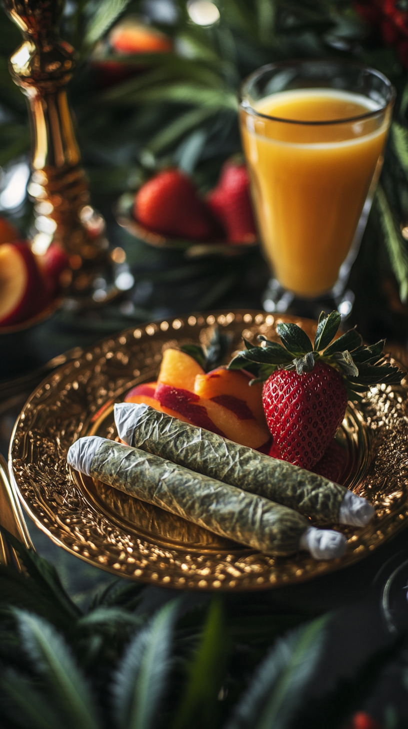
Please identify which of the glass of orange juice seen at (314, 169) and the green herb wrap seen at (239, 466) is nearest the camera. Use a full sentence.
Between the glass of orange juice seen at (314, 169) and the green herb wrap seen at (239, 466), the one closer to the camera is the green herb wrap.
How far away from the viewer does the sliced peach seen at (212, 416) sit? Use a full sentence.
In this image, the depth of the sliced peach seen at (212, 416) is roughly 0.381 m.
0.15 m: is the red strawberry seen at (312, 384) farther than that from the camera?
Yep
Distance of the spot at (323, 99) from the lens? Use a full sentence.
The distance from the camera to the spot at (323, 99) is 0.493 m.
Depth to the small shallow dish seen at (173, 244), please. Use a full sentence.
The small shallow dish seen at (173, 244) sits 0.517 m from the camera.
